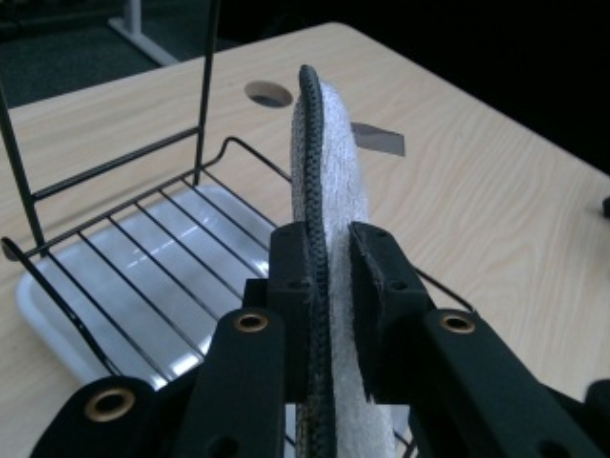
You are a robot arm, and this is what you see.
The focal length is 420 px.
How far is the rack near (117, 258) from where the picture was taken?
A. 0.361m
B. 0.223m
B
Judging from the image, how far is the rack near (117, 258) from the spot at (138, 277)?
0.015m.
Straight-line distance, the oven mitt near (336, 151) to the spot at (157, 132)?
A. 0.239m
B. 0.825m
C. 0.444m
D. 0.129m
A
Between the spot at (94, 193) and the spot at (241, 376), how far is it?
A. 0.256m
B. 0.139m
A
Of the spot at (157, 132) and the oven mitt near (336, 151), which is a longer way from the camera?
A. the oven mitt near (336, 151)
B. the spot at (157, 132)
B
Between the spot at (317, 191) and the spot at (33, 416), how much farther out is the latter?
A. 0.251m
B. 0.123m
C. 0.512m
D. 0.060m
D
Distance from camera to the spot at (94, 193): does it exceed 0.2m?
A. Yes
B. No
A
